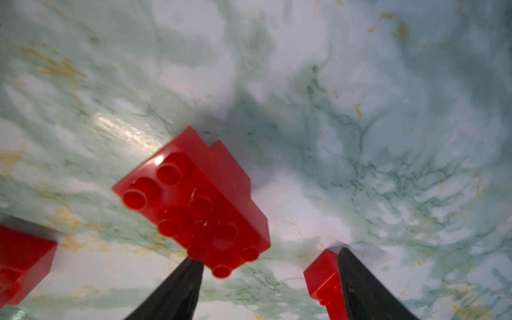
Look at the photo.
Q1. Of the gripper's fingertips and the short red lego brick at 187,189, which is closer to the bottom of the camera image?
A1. the gripper's fingertips

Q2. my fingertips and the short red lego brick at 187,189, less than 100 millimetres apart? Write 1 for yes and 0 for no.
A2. 1

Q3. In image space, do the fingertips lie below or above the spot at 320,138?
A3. below

